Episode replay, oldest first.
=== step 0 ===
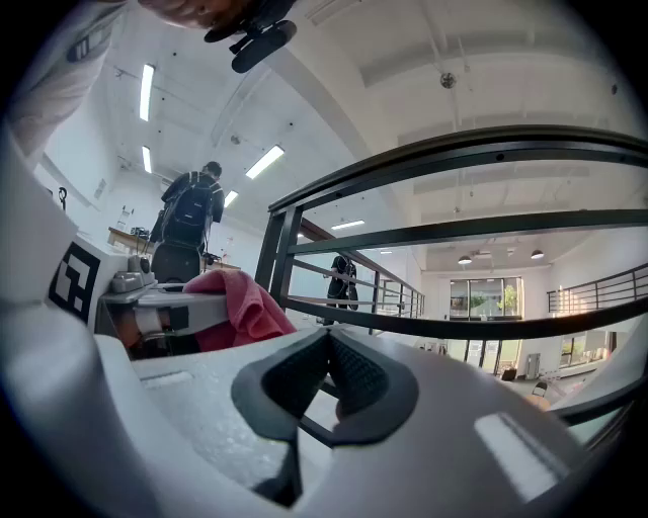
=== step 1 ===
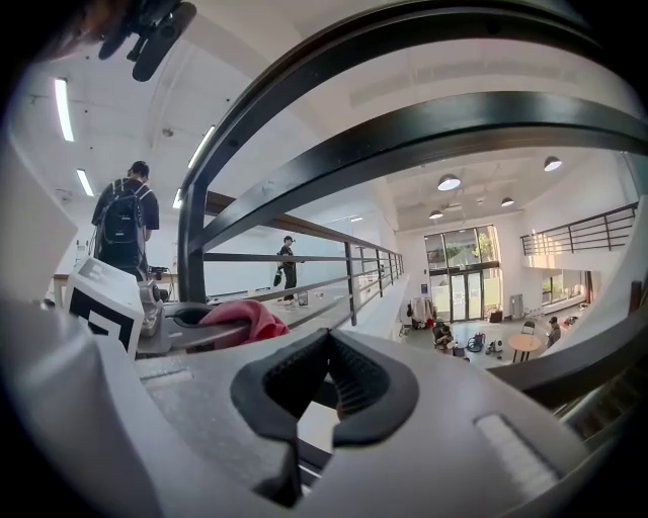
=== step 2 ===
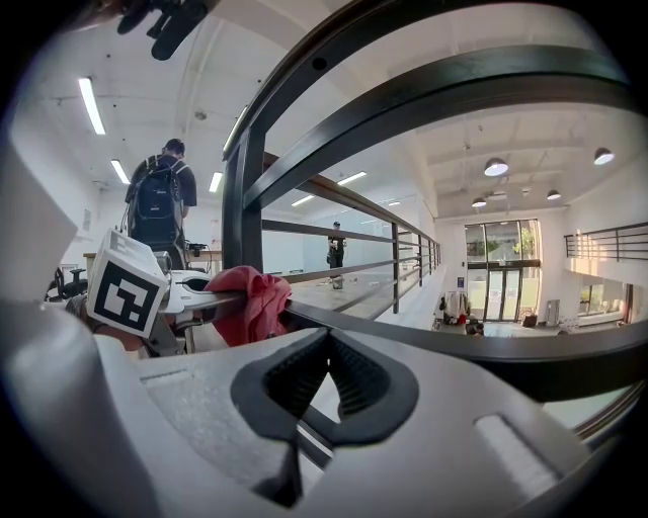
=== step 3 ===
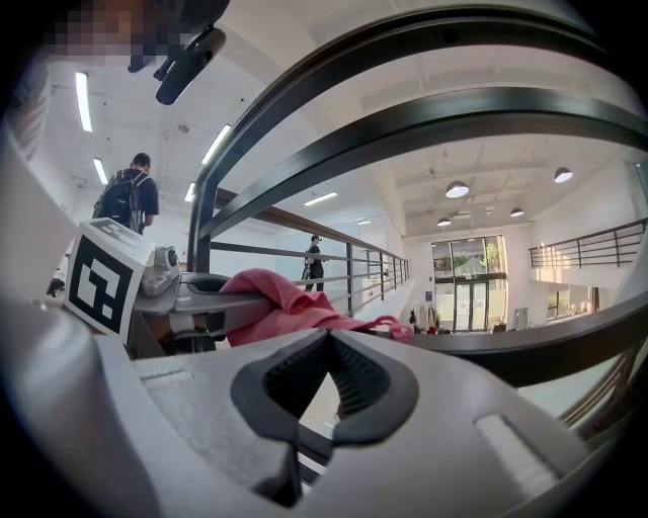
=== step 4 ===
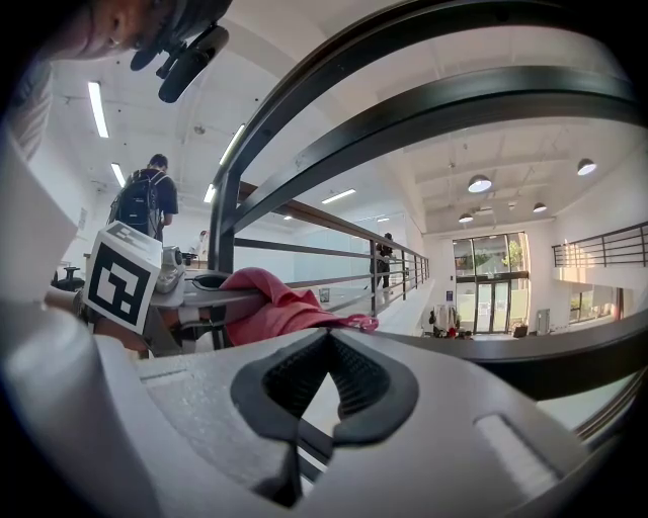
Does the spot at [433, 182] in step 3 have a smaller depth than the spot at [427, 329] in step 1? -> Yes.
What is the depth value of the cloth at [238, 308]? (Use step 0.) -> Approx. 13.4 cm.
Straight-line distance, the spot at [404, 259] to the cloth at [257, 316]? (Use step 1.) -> Approx. 719.7 cm.
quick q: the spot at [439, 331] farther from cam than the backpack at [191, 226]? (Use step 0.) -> No.
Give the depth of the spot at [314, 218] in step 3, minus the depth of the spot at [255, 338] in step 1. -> 557.2 cm.
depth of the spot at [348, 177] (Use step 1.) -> Approx. 10.7 cm.
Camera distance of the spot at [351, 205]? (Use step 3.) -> Approx. 478.8 cm.
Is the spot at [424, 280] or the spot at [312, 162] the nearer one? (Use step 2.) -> The spot at [312, 162].
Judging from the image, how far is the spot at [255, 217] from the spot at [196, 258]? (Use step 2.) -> Approx. 118.3 cm.
